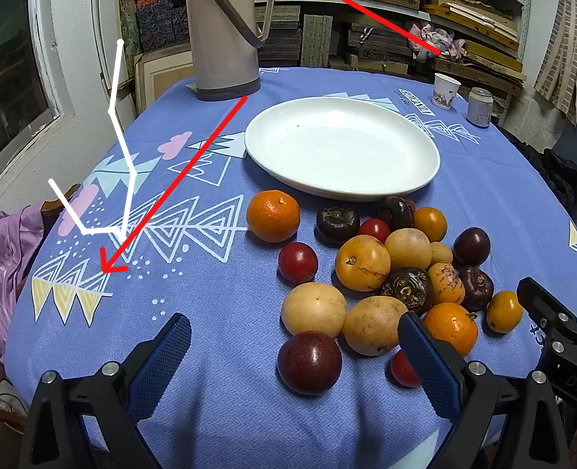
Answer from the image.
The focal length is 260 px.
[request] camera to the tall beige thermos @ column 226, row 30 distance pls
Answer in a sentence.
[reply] The camera sees the tall beige thermos @ column 226, row 30 at a depth of 15.1 in.
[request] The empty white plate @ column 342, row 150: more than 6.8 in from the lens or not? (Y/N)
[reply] Y
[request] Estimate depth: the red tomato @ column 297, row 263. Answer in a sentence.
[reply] The z-distance from the camera to the red tomato @ column 297, row 263 is 7.6 in.
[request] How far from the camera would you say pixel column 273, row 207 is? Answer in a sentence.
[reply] The camera is separated from pixel column 273, row 207 by 8.3 in.
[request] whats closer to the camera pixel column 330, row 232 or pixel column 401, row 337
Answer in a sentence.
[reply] Between pixel column 330, row 232 and pixel column 401, row 337, the one more in the foreground is pixel column 401, row 337.
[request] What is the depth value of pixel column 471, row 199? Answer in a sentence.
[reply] The estimated depth of pixel column 471, row 199 from the camera is 11.0 in.
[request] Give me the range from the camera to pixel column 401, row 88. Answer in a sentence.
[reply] The camera sees pixel column 401, row 88 at a depth of 22.8 in.
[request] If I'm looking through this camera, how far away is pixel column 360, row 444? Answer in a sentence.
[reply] The distance from the camera to pixel column 360, row 444 is 4.7 in.
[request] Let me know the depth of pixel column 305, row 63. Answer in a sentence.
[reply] In camera coordinates, pixel column 305, row 63 has a depth of 49.9 in.
